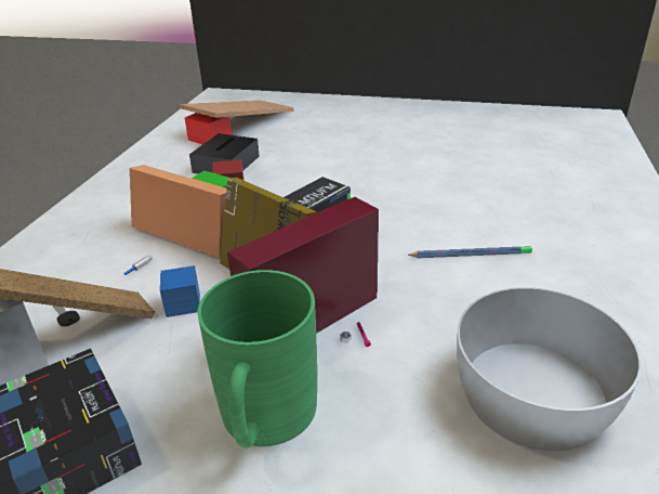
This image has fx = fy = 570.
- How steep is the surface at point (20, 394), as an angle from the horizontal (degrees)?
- Around 0°
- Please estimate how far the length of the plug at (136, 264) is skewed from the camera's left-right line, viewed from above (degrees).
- Around 58°
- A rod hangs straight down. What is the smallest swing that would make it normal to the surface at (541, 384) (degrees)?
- Around 0°
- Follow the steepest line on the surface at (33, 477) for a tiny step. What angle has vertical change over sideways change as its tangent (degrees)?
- Around 89°
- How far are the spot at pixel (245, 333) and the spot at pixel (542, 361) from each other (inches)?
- Around 10.2 in
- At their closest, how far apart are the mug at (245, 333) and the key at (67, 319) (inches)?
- Around 7.4 in
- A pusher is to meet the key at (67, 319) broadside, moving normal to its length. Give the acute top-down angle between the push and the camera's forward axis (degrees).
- Around 47°
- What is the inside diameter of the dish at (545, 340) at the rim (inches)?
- Around 5.2 in
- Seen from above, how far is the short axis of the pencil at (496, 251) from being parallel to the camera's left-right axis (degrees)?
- Around 89°
